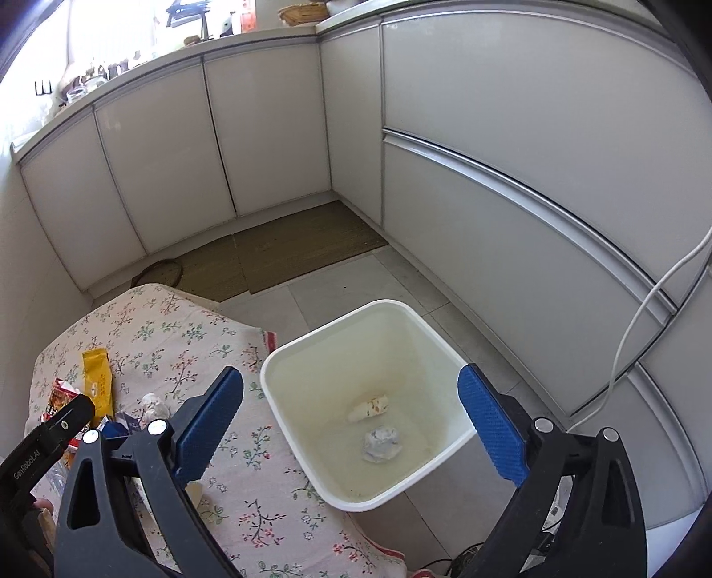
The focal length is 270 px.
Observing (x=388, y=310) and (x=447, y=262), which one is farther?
(x=447, y=262)

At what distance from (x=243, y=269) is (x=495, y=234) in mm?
758

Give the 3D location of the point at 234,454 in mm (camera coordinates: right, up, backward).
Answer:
(-127, -175, -242)

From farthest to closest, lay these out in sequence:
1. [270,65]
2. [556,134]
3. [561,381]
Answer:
[270,65] > [561,381] > [556,134]

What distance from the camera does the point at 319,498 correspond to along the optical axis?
21.7cm

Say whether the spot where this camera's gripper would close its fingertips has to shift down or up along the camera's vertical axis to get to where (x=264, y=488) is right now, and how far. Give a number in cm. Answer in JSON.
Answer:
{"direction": "down", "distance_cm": 16.0}

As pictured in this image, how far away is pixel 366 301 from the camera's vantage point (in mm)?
750

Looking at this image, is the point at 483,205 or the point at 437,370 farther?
the point at 483,205

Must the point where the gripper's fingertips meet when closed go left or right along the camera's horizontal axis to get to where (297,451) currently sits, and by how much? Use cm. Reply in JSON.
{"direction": "left", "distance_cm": 5.5}

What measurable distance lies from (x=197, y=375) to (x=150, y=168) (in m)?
0.792

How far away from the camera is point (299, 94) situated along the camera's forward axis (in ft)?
2.492

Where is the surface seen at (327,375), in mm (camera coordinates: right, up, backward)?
(-35, -121, -396)

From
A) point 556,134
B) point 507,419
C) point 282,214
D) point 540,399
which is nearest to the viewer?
point 507,419

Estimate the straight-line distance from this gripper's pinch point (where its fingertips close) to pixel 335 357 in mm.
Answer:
263

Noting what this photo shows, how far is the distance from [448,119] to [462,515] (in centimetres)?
74.6

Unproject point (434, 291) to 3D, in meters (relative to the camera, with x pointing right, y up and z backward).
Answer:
(0.242, 0.007, -0.763)

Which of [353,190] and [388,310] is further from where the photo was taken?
[353,190]

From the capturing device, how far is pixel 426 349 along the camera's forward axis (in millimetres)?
359

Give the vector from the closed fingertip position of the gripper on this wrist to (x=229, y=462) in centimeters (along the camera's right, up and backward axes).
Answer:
(-13.2, -14.6, -10.6)

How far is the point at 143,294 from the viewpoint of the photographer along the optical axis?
1.406ft

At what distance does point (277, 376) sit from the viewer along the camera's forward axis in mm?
334

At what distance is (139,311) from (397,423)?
20.61 inches

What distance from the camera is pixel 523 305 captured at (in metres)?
0.435

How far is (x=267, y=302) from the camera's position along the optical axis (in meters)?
0.766

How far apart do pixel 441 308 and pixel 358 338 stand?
39.6 centimetres

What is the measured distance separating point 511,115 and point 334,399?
0.549m

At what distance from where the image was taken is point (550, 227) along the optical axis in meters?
0.328
